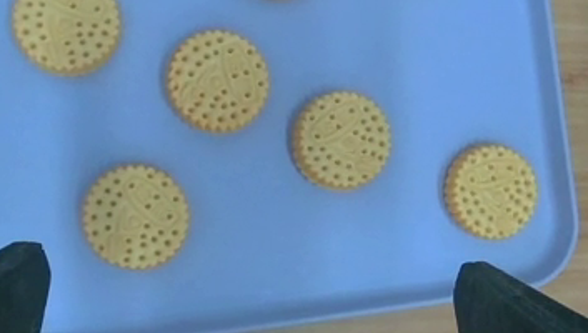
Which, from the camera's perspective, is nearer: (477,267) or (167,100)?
(477,267)

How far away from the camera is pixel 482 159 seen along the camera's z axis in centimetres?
36.8

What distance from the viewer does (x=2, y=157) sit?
0.316 metres

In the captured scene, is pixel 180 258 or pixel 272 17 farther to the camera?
pixel 272 17

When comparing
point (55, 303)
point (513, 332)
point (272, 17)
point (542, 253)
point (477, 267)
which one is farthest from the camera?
point (542, 253)

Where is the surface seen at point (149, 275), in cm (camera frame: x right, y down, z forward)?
(-6.7, 5.0, 32.8)

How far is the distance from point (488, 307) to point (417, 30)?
0.863 feet

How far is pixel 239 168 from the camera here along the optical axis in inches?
13.49

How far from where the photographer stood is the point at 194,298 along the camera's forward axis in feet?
1.090

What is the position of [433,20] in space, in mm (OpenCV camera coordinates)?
(71, -75, 376)

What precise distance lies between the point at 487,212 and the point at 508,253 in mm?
28

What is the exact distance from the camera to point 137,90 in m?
0.334

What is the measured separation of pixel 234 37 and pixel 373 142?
0.084 meters

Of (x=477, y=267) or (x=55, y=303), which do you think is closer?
(x=477, y=267)

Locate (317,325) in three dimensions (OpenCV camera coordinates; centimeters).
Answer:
(1.1, 7.7, 35.0)

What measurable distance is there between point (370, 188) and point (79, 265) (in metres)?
0.144

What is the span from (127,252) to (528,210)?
20.0cm

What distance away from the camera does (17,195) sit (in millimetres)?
316

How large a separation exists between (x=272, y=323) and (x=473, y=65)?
0.169 m

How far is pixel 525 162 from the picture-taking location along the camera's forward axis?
37.2 centimetres

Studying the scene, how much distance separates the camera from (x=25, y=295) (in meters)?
0.135

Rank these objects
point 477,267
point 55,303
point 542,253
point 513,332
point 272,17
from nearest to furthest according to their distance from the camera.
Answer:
point 513,332 → point 477,267 → point 55,303 → point 272,17 → point 542,253

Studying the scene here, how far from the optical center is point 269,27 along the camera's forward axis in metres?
0.353
